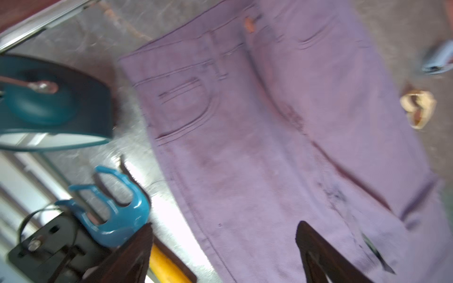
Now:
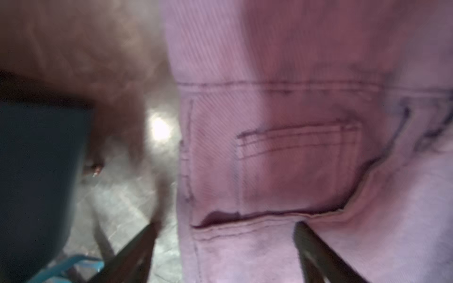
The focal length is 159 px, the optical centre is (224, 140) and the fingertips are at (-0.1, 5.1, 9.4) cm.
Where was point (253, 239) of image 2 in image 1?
[184, 140]
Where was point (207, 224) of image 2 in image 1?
[161, 136]
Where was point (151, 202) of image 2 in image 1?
[141, 136]
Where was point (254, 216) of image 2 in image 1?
[179, 128]
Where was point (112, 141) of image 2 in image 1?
[117, 113]
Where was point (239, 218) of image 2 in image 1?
[174, 131]
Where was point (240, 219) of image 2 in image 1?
[174, 131]
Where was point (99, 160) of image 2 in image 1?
[115, 123]
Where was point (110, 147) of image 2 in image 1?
[118, 116]
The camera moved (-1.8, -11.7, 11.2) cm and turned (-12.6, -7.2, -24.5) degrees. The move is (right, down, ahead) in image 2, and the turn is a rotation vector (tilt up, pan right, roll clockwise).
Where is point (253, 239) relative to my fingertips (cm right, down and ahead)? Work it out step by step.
In image 1: (184, 140)
Lens distortion: small
Without the rotation = (184, 140) rotated by (12.6, 7.2, 24.5) degrees = (214, 93)
Disparity in y = 93 - 239 = -146 px
Pixels from centre = 93 - 140 = -47 px
Depth = (focal length · move down - pixels from centre · move ahead) / disparity = (159 · (-11.7) - (-47) · 11.2) / (-146) = (-1860.3 - (-526.4)) / (-146) = -1333.9 / (-146) = 9.1 cm
Right of the camera ≈ 1.6 cm
Down from the camera ≈ 5.3 cm
From the fingertips = (right, down, depth) - fingertips = (1.6, 5.3, 9.1) - (-0.1, 5.1, 9.4) = (1.7, 0.2, -0.3) cm
Between the fingers? yes
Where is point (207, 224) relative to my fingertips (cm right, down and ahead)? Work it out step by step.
In image 1: (161, 136)
Lens distortion: small
Without the rotation = (161, 136) rotated by (12.6, 7.2, 24.5) degrees = (195, 80)
Disparity in y = 80 - 224 = -144 px
Pixels from centre = 80 - 140 = -60 px
Depth = (focal length · move down - pixels from centre · move ahead) / disparity = (159 · (-11.7) - (-60) · 11.2) / (-144) = (-1860.3 - (-672)) / (-144) = -1188.3 / (-144) = 8.3 cm
Right of the camera ≈ -0.9 cm
Down from the camera ≈ 4.1 cm
From the fingertips = (right, down, depth) - fingertips = (-0.9, 4.1, 8.3) - (-0.1, 5.1, 9.4) = (-0.8, -1.0, -1.1) cm
Between the fingers? maybe
